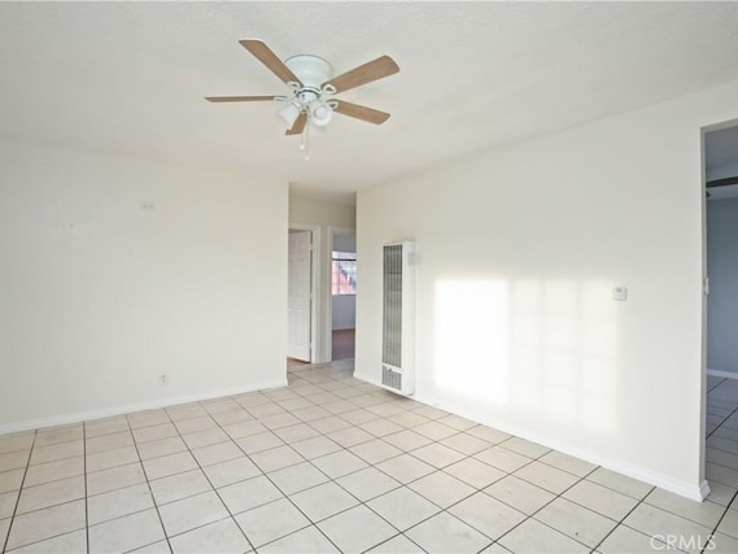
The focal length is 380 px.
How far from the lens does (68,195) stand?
11.2ft

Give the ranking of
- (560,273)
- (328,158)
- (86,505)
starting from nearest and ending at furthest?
(86,505)
(560,273)
(328,158)

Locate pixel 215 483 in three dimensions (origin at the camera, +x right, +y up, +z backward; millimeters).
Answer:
(-1002, -1346, -2473)

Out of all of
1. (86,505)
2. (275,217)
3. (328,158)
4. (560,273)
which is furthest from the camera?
(275,217)

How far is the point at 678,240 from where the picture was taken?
2460 millimetres

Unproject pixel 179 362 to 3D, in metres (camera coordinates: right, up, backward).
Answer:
(-2.01, -0.91, -4.00)

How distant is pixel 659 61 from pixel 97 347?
186 inches

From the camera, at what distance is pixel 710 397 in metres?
4.50

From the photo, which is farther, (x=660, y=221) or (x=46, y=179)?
(x=46, y=179)

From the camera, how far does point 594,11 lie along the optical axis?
5.53ft

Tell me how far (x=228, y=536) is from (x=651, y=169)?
3.36m

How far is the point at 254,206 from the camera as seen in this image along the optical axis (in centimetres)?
449

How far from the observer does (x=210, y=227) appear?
418cm

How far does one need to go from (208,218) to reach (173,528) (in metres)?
3.00

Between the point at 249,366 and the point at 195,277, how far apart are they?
3.99ft

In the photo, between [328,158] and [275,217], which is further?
[275,217]

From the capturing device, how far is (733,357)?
5.37 m

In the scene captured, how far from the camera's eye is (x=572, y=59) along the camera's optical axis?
2.04 metres

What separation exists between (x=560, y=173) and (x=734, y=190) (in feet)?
12.0

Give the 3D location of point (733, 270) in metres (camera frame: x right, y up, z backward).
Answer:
(5.03, 0.09, -5.41)

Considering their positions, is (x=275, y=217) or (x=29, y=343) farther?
(x=275, y=217)

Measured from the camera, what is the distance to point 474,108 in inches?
104

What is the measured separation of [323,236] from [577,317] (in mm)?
3863
